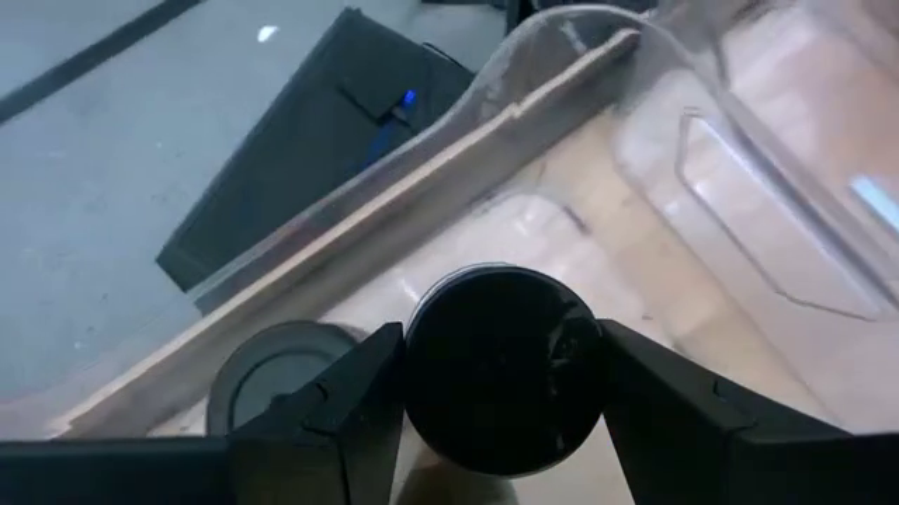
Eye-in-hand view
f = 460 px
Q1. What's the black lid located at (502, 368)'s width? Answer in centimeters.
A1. 3.8 centimeters.

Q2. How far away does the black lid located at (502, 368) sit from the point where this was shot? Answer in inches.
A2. 3.6 inches.

